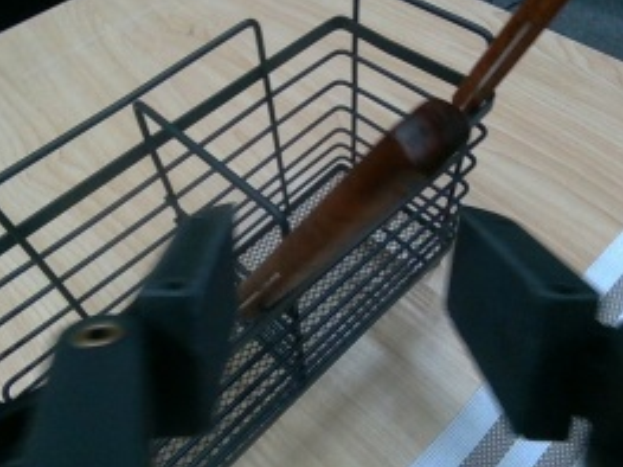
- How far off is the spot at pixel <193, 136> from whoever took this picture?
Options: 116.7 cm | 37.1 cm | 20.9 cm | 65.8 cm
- 37.1 cm
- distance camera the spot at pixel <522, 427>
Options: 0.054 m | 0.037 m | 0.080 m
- 0.080 m
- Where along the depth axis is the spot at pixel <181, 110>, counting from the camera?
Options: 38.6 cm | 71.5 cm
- 38.6 cm
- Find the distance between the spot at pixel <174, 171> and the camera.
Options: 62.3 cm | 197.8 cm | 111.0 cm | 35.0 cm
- 35.0 cm
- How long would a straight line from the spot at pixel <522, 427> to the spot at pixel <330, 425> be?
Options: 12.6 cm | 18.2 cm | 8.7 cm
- 18.2 cm
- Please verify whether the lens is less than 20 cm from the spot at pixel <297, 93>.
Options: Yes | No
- No
